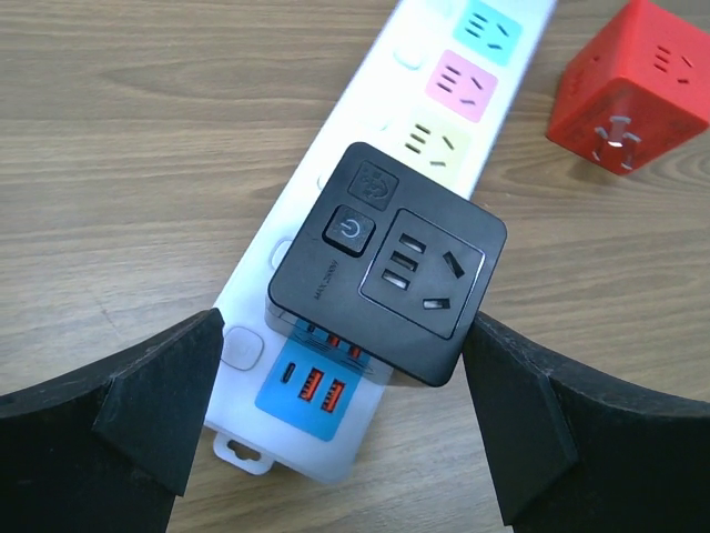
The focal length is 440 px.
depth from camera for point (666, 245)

26.9cm

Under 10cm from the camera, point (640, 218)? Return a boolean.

false

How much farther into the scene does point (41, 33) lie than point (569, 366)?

11.8cm

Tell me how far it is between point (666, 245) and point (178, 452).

29.3cm

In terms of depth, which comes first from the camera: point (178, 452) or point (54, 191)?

point (178, 452)

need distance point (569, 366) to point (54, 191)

21.8cm

